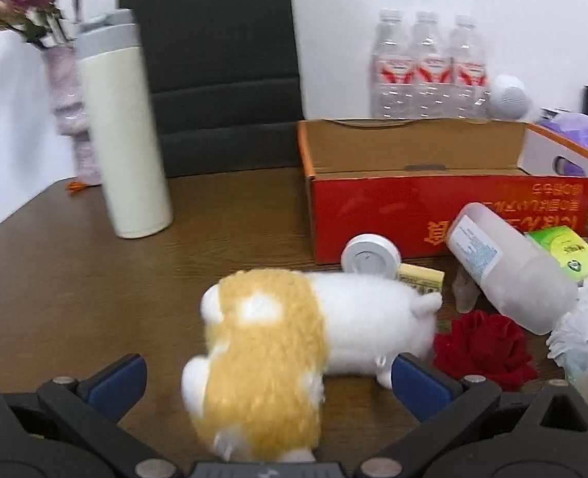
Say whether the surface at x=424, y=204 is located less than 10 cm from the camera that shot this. no
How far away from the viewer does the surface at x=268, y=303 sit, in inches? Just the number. 5.5
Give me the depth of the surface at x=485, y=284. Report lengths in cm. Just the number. 20.4
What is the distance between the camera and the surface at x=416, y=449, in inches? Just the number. 2.5
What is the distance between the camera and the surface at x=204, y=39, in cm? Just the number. 45.9
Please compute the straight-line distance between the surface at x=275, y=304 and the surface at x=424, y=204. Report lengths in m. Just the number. 0.178
